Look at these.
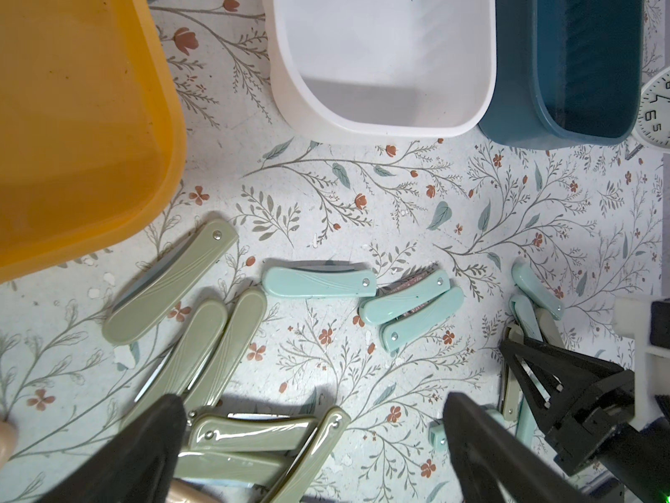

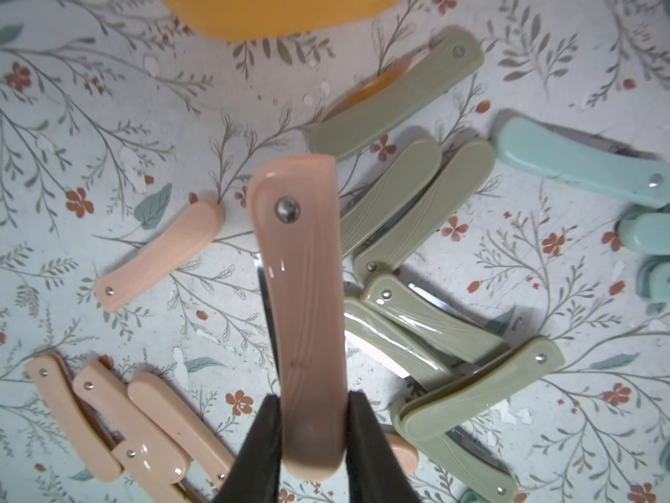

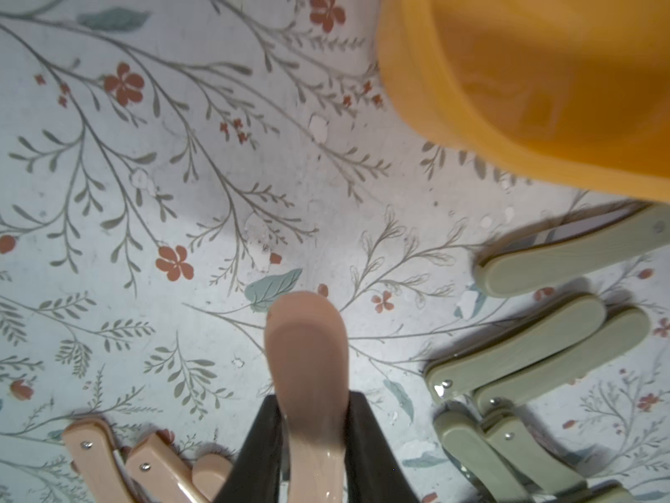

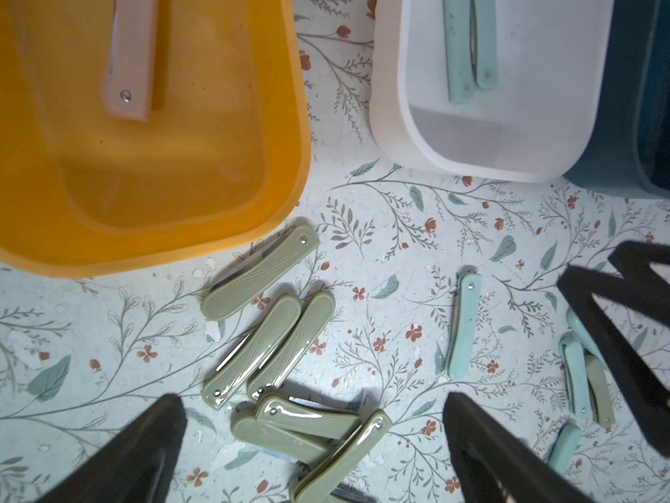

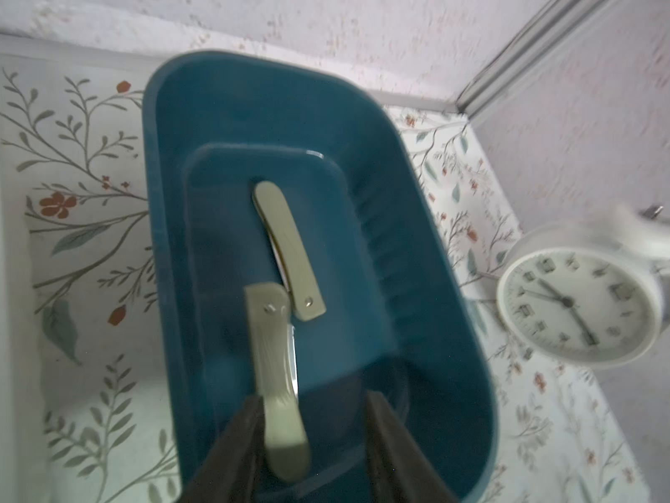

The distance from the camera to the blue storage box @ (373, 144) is 21 centimetres.
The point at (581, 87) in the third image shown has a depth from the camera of 13 centimetres.
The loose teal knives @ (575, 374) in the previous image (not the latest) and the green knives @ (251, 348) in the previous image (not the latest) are 34 centimetres apart.
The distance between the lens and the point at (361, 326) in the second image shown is 18 centimetres.
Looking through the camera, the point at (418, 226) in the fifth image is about 20 centimetres away.
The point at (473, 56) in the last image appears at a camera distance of 35 centimetres.
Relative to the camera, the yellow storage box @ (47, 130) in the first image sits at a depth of 15 centimetres.
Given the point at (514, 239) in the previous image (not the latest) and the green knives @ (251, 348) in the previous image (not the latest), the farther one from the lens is the point at (514, 239) in the previous image (not the latest).
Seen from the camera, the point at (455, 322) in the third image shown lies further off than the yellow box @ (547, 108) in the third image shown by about 3 centimetres.
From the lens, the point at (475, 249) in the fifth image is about 29 centimetres away.
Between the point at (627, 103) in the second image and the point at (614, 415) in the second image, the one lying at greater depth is the point at (614, 415) in the second image.
